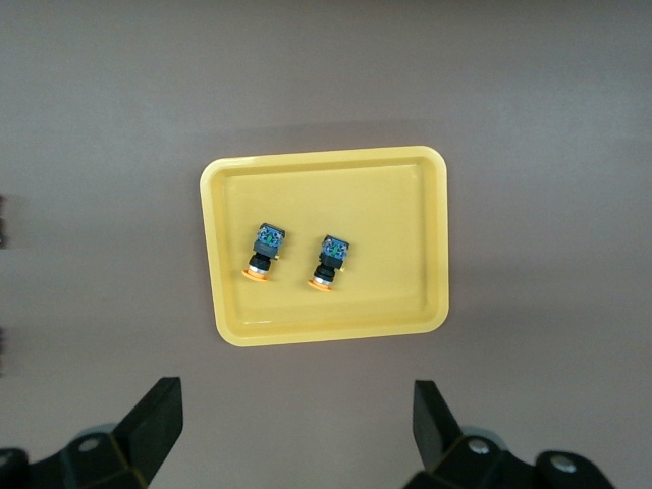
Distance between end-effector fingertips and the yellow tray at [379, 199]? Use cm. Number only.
42.7
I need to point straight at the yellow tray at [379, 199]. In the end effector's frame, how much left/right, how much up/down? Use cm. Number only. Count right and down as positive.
8.7, -8.0
